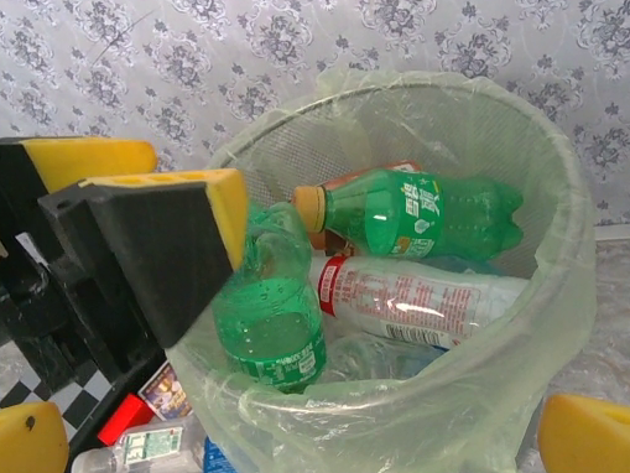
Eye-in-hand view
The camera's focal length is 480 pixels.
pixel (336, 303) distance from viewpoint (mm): 340
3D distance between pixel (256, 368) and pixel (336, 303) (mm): 97
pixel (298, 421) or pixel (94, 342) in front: pixel (94, 342)
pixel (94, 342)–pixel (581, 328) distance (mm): 208
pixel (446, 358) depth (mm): 210
